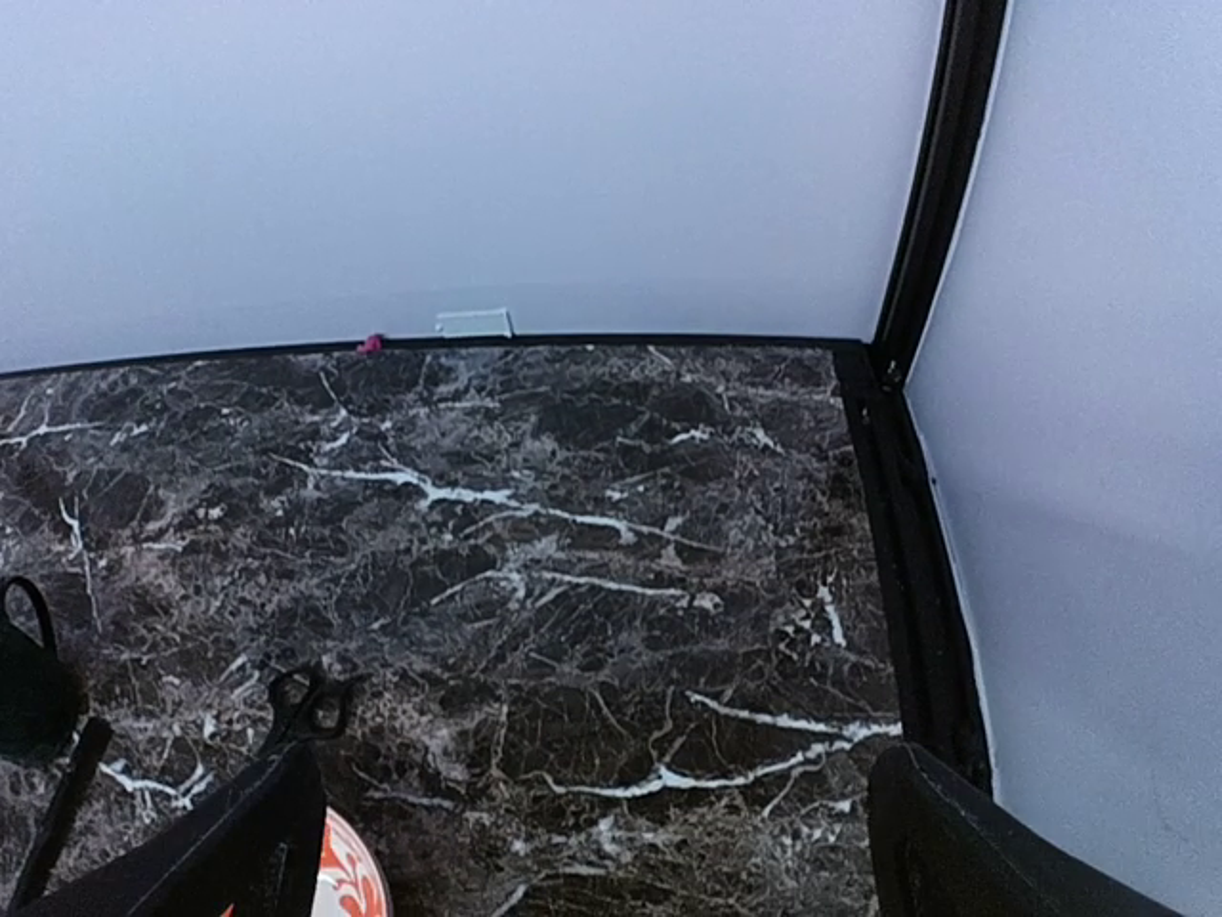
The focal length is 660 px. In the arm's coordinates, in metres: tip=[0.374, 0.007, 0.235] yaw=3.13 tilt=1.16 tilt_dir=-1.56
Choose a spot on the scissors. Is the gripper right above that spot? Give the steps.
Scissors: pixel (312, 705)
Going straight down, the gripper lands at: (622, 886)
Gap right in the picture ≈ -0.170 m
Gap up in the picture ≈ 0.089 m
Picture right, in the arm's axes = (cos(yaw), sin(yaw)) = (cos(3.13), sin(3.13)) = (-1.000, 0.012)
Picture up, in the arm's axes = (-sin(yaw), cos(yaw)) = (-0.012, -1.000)
Move = gap right × picture right + gap up × picture up = -0.170 × (-1.000, 0.012) + 0.089 × (-0.012, -1.000) = (0.169, -0.091) m
New position = tip + move = (0.374, 0.007) + (0.169, -0.091) = (0.543, -0.084) m
Distance to move = √(0.169² + (-0.091)²) = 0.192 m
Lined up (within 0.02 m)? 0.192 ≥ 0.02, so no
